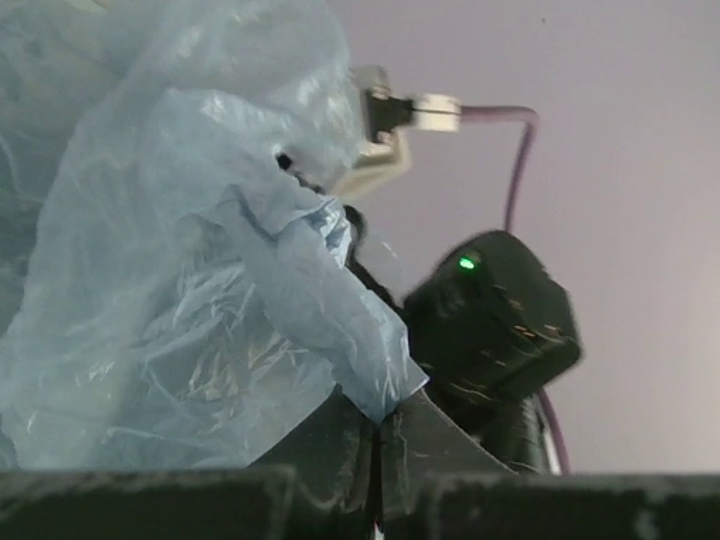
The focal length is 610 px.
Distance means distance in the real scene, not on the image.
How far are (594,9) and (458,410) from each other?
2.290ft

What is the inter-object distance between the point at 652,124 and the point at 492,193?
216 mm

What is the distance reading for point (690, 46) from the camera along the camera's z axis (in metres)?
0.74

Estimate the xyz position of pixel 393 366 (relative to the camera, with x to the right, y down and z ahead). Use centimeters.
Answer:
(0.6, 1.7, 10.8)

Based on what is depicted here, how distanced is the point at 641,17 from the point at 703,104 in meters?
0.14

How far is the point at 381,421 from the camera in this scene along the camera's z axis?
0.324ft

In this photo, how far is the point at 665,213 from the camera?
0.75m

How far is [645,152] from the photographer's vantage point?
2.485 feet

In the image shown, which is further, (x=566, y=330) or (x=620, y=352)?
(x=620, y=352)

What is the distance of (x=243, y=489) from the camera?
3.4 cm

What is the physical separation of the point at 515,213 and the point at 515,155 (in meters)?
0.08

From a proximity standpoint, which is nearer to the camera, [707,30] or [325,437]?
[325,437]

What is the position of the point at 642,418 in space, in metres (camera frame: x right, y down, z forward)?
(0.360, 0.189, 0.751)

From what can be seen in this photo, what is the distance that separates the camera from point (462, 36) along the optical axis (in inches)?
32.91

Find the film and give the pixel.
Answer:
(165, 274)

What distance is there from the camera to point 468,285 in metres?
0.25

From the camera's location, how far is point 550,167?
794mm
